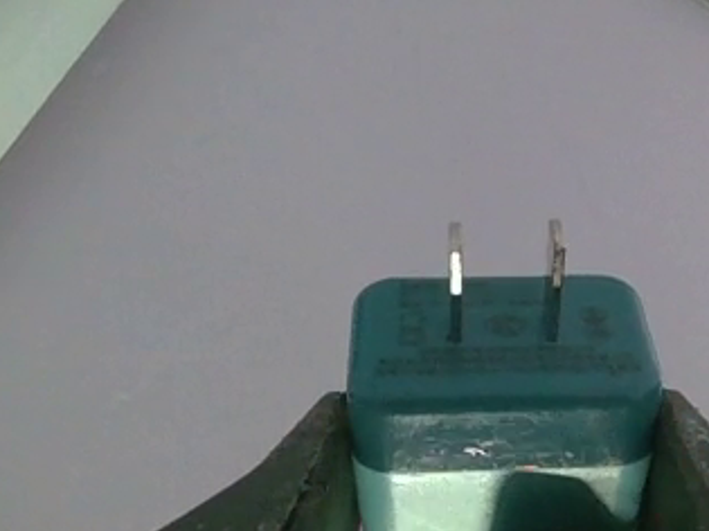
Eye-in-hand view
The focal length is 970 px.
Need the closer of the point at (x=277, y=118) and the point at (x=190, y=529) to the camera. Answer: The point at (x=190, y=529) is the nearer one.
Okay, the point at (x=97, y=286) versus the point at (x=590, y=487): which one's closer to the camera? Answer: Looks like the point at (x=590, y=487).
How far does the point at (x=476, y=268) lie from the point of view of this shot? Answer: Roughly 82.8 centimeters from the viewpoint.
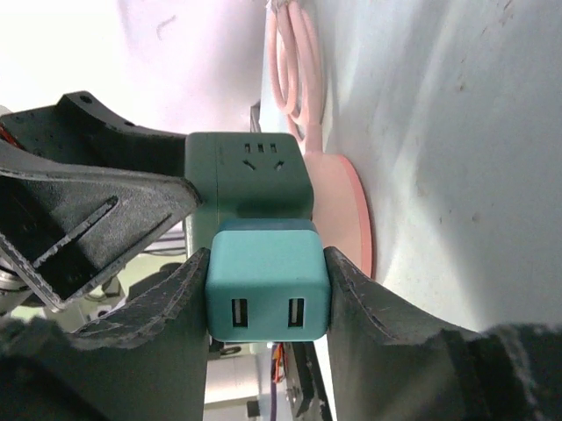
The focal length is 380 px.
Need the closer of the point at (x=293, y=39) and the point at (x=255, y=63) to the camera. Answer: The point at (x=293, y=39) is the nearer one.
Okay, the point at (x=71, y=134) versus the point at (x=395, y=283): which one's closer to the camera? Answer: Looks like the point at (x=395, y=283).
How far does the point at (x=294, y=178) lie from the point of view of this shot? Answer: Roughly 17.5 centimeters from the viewpoint.
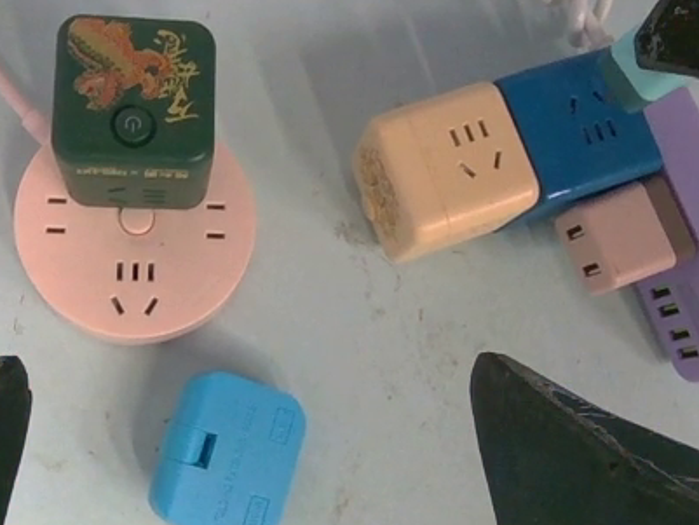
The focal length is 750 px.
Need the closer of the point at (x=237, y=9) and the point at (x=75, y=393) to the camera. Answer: The point at (x=75, y=393) is the nearer one.
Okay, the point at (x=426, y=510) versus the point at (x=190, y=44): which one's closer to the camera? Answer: Looks like the point at (x=190, y=44).
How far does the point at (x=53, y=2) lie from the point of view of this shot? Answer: Roughly 34.6 centimeters from the viewpoint.
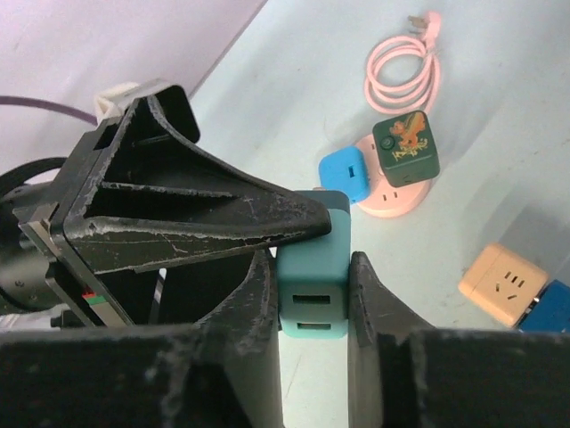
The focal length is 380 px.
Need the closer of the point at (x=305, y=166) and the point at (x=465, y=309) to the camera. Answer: The point at (x=465, y=309) is the nearer one.
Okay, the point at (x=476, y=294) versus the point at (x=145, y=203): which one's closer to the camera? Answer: Looks like the point at (x=145, y=203).
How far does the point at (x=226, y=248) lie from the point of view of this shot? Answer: Roughly 13.0 centimeters from the viewpoint.
